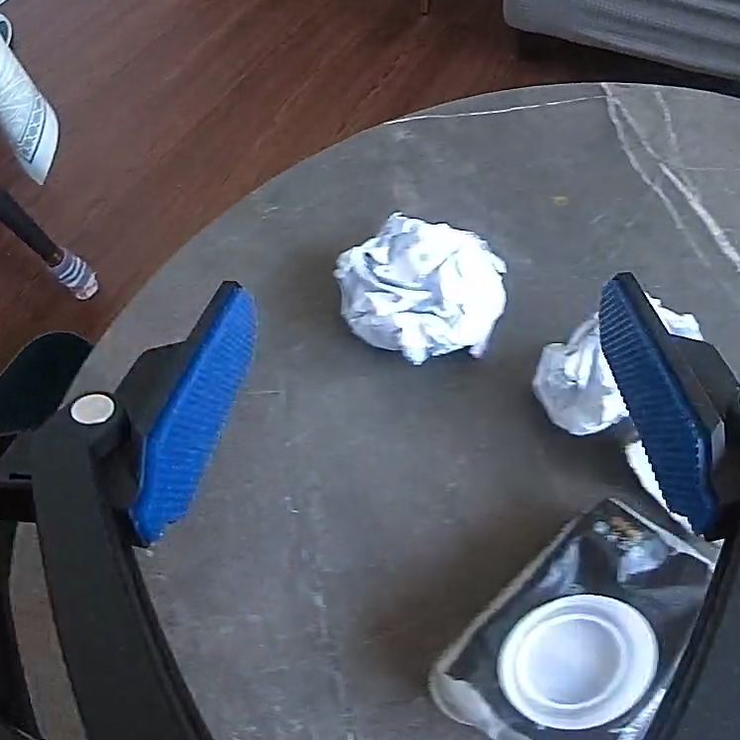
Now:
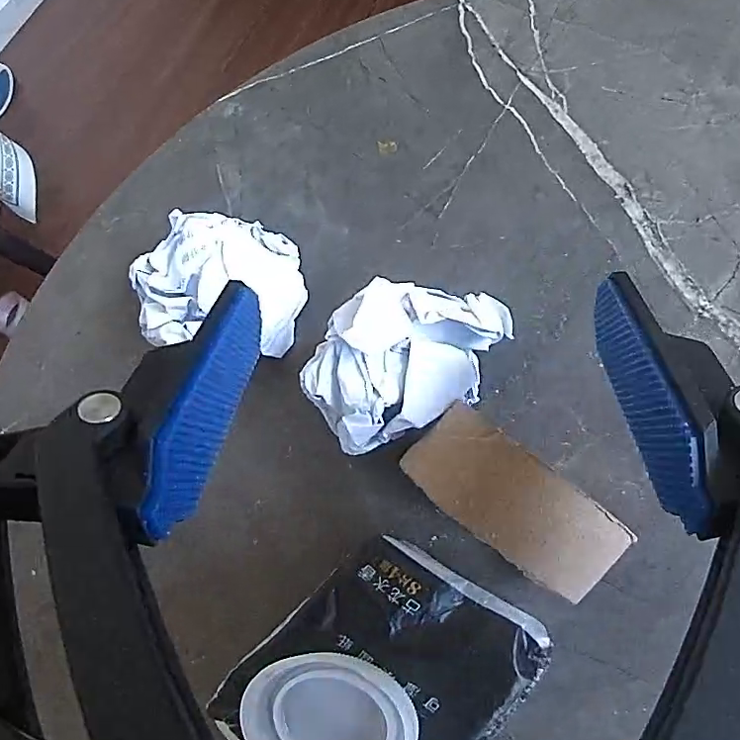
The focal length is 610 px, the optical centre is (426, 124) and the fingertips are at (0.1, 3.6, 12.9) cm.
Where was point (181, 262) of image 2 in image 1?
[417, 260]
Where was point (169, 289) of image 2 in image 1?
[404, 282]
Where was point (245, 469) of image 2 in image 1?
[437, 456]
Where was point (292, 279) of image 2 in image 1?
[498, 292]
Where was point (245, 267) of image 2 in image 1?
[475, 275]
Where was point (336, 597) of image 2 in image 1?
[579, 549]
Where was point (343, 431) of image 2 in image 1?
[566, 417]
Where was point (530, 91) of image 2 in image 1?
[671, 180]
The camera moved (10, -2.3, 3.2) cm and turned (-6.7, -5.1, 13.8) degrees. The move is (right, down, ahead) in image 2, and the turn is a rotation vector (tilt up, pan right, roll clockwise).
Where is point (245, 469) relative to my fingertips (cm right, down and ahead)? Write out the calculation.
Match in image 1: (437, 456)
Lens distortion: too large to triangulate
Depth ≈ 16.1 cm
Right of the camera ≈ -5.6 cm
Down from the camera ≈ 10.7 cm
From the fingertips = (right, down, depth) − fingertips = (-5.6, 10.7, 16.1) − (0.1, 3.6, 12.9) = (-5.7, 7.1, 3.2) cm
Between the fingers? no
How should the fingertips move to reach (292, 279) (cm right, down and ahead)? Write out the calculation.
Match in image 1: (498, 292)
Lens distortion: small
Without the rotation = (498, 292) rotated by (6.7, 5.1, -13.8) degrees = (581, 192)
Parallax in x = 581 − 292 = 289 px
Pixels from centre = 581 − 426 = 155 px
Depth = (focal length × move right − pixels from centre × move ahead) ÷ parallax = (610 × 10 − 155 × 3.2) ÷ 289 = (6100 − 496) ÷ 289 = 5604 ÷ 289 = 19.4 cm
Right of the camera ≈ -4.4 cm
Down from the camera ≈ 5.1 cm
From the fingertips = (right, down, depth) − fingertips = (-4.4, 5.1, 19.4) − (0.1, 3.6, 12.9) = (-4.5, 1.5, 6.5) cm
Between the fingers? no
